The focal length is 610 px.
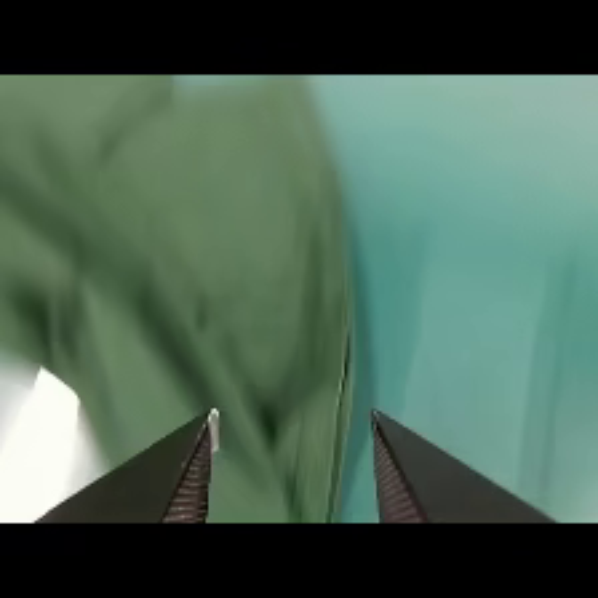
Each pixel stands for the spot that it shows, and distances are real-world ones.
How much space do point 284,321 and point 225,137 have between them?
14.5 centimetres

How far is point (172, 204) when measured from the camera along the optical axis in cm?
43.4

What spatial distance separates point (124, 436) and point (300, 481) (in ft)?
0.38

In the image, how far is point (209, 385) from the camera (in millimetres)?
402

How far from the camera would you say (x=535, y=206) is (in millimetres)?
435

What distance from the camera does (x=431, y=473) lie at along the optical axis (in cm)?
12.8

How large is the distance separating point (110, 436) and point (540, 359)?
287 millimetres

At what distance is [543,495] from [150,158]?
0.35 metres

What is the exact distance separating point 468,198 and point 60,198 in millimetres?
290

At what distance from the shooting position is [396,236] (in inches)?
17.10

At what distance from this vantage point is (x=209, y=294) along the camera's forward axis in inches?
16.48

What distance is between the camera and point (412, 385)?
40.4cm

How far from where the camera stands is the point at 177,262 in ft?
1.39

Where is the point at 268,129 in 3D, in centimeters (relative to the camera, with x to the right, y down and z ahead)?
(0.7, -14.9, 44.8)

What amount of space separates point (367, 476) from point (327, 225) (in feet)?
0.57

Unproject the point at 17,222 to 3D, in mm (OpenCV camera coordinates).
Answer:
(-166, -75, 421)

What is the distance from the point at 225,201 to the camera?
1.429 feet

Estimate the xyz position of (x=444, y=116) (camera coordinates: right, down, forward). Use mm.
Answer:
(137, -160, 454)
